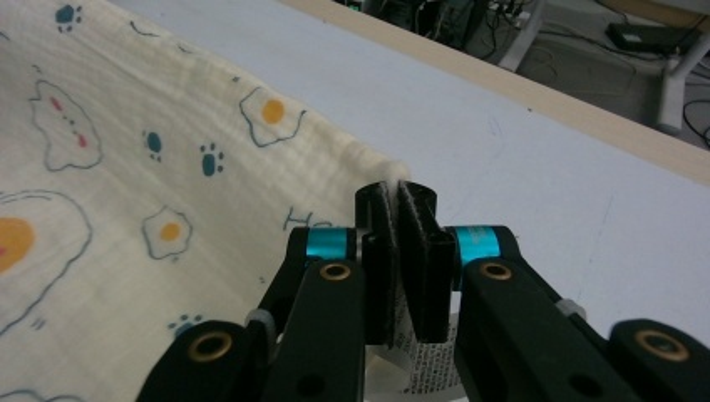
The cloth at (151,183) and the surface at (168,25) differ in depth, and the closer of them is the cloth at (151,183).
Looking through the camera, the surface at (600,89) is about one thousand four hundred thirty-eight millimetres away.
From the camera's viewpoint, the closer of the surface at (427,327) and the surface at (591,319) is the surface at (427,327).
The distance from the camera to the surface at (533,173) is two hundred twenty-nine millimetres.
